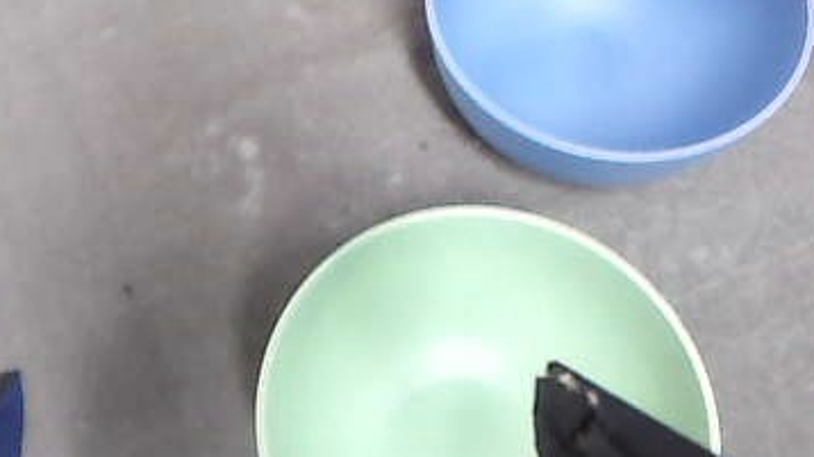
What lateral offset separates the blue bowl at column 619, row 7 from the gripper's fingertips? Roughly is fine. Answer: 16 cm right.
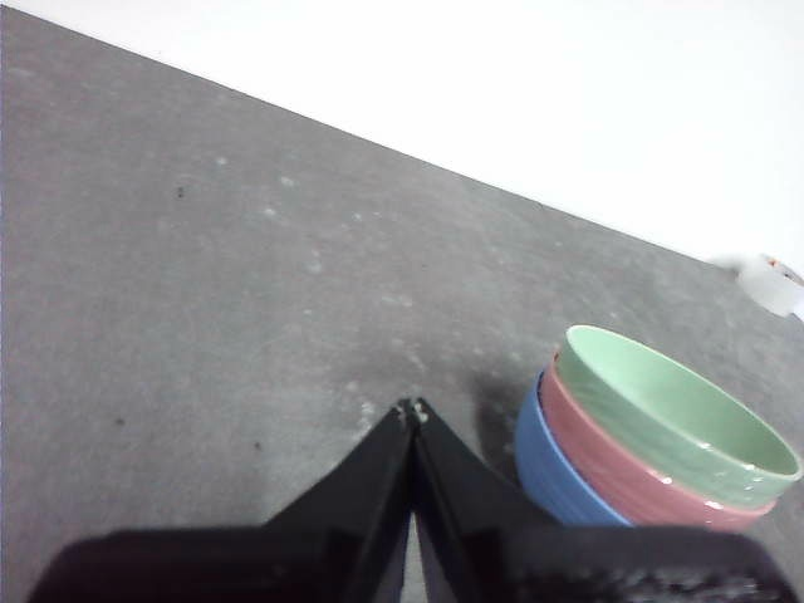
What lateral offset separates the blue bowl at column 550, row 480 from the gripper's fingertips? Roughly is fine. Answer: 8 cm right.
